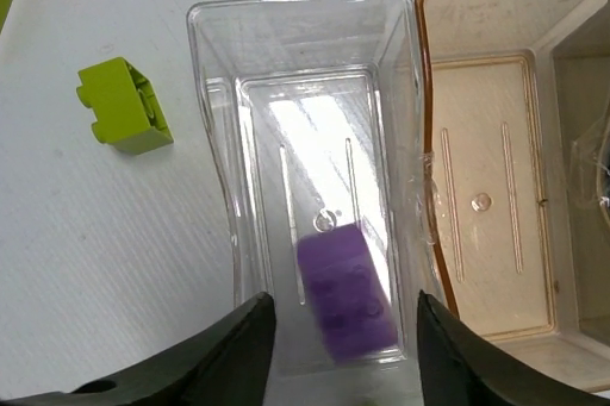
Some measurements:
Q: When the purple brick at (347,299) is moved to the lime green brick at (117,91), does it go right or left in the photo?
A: left
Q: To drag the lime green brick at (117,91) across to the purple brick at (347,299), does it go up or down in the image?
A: down
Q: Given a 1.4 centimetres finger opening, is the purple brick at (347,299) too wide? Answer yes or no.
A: yes
